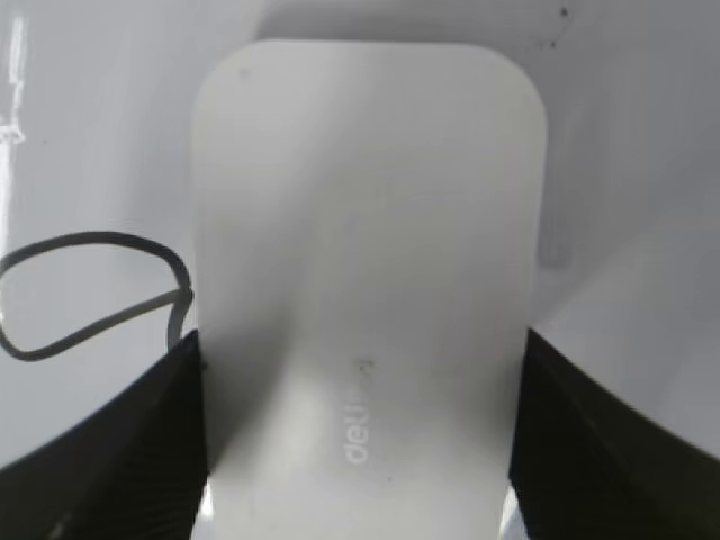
what is distance of the eraser seen at (x=366, y=282) to the camera
1) 0.15 meters 2) 0.07 meters 3) 0.10 meters
3)
i need the depth for the point at (x=569, y=191)
1) 0.14 meters 2) 0.74 meters 3) 0.24 meters 4) 0.42 meters
1)
checking depth order, the point at (x=106, y=102) or the point at (x=304, y=98) nearer the camera?
1) the point at (x=304, y=98) 2) the point at (x=106, y=102)
1)
Quick one: depth of the point at (x=398, y=359)?
1) 0.10 meters 2) 0.03 meters 3) 0.06 meters 4) 0.19 meters
1)
Distance between the eraser seen at (x=366, y=282) and the point at (x=106, y=102) please
1) 0.09 meters 2) 0.05 meters
1)
How far does the point at (x=144, y=465) lie from the point of view of this shot?
1) 0.04 meters 2) 0.08 meters
2)
I want to know how far the point at (x=153, y=119) is from the camera.
1) 0.14 meters 2) 0.09 meters
1)
